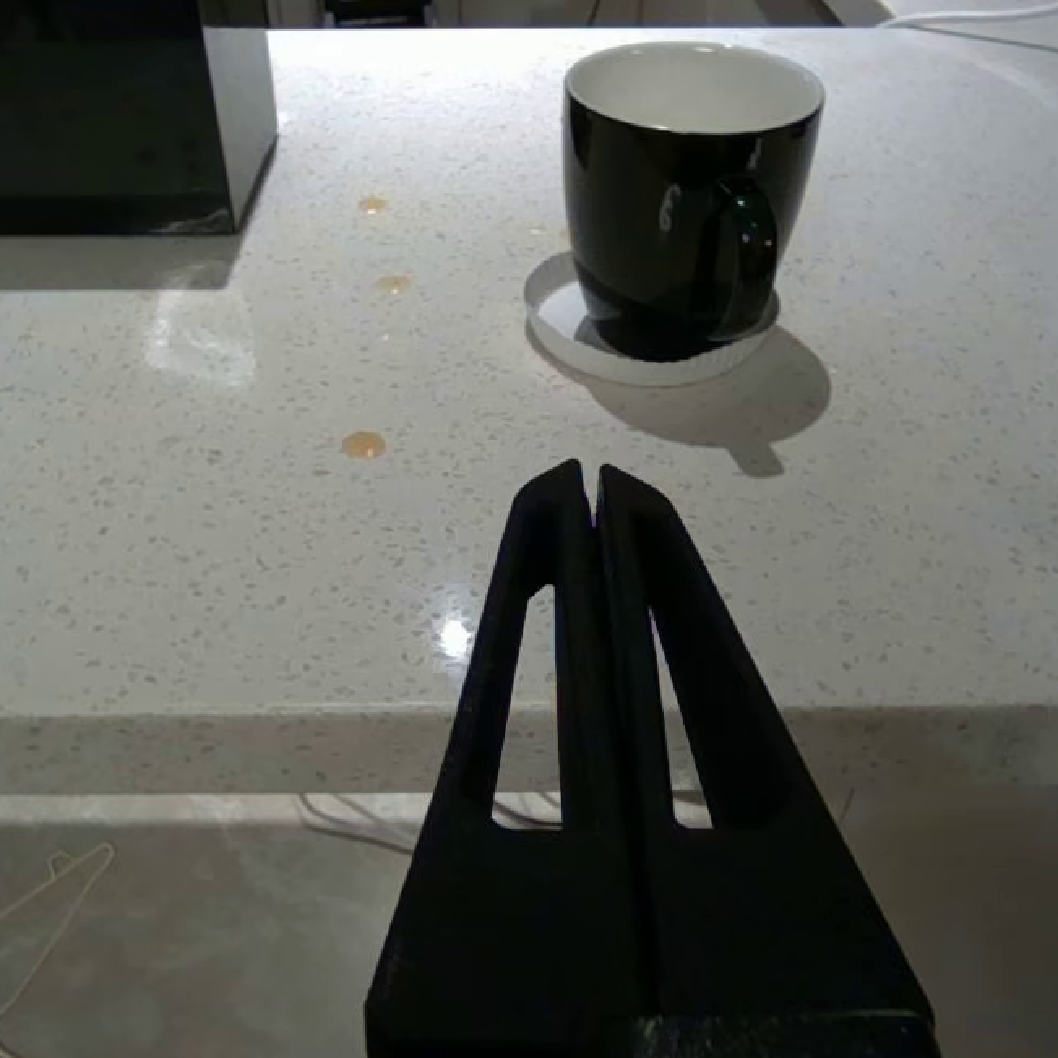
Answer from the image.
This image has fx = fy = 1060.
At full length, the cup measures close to 0.120 meters.
